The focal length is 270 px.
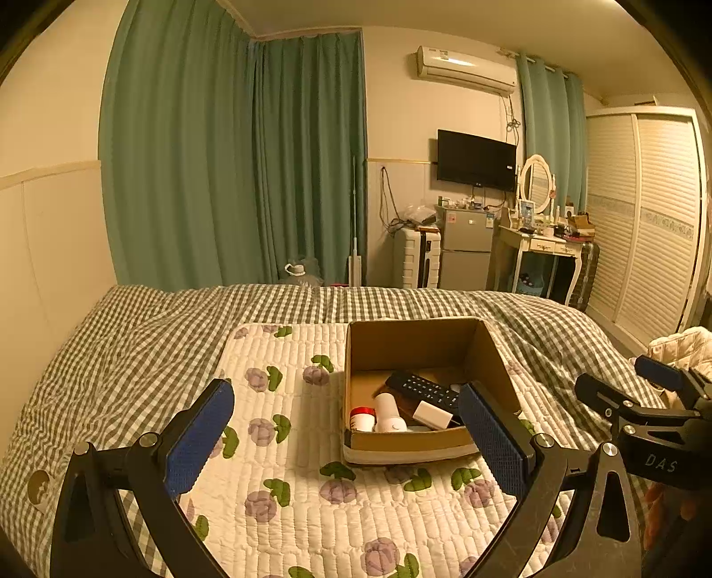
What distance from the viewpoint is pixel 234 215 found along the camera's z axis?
1724 mm

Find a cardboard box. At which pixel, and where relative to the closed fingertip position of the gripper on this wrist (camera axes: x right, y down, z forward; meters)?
(407, 440), offset (0.068, 0.114, 0.135)

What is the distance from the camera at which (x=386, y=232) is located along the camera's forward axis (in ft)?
7.223

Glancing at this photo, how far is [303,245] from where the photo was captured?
2.320m

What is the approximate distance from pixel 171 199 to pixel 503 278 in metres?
2.422

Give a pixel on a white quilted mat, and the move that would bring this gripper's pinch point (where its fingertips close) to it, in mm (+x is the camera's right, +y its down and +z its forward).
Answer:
(285,503), offset (-69, 197, 122)

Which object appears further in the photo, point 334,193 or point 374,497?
point 334,193

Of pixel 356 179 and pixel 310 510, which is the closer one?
pixel 310 510

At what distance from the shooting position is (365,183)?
205.9 cm

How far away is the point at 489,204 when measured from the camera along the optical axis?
1.993 m

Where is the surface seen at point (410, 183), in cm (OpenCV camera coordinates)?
(53.0, -97.0, 201.3)

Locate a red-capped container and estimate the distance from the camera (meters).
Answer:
(362, 418), 0.352 meters

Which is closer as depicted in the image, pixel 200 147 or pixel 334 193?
pixel 200 147

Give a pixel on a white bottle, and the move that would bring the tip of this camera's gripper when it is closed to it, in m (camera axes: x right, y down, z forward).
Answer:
[388,411], offset (0.061, 0.114, 0.226)

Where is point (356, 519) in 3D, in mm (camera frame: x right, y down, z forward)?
(13, 245, 240)

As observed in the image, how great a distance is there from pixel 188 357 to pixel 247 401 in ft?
0.515

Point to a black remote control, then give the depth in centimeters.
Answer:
(421,389), 38.2 centimeters

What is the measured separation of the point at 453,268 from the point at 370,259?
0.725 m

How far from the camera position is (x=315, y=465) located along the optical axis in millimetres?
317

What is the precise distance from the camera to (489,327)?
53.3cm

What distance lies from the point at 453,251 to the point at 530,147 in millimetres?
1316

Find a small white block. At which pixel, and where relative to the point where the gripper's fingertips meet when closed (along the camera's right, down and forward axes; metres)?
[433,415], offset (0.119, 0.115, 0.206)

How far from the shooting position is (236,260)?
5.881 feet
